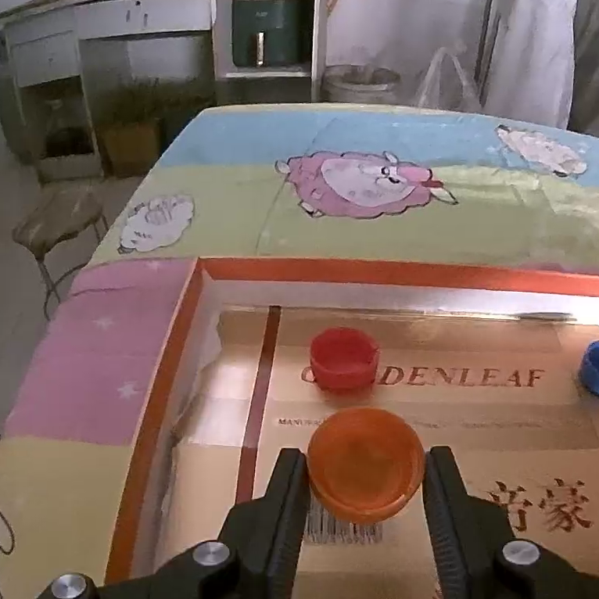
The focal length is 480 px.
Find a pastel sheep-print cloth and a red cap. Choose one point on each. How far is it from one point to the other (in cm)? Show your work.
Pastel sheep-print cloth: pixel (452, 181), depth ≈ 35.3 cm
Red cap: pixel (344, 356), depth ≈ 21.1 cm
Gap in the image plane ≈ 14.9 cm
Depth gap = 35.3 - 21.1 = 14.2 cm
Distance = √(gap in the image plane² + depth gap²) = √(14.9² + 14.2²) = 20.6 cm
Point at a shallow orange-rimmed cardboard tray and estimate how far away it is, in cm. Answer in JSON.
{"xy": [169, 371], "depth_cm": 18.4}
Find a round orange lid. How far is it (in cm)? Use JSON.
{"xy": [367, 462], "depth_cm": 11.7}
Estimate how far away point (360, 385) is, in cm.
20.8
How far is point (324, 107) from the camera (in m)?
0.458
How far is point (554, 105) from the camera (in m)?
1.164
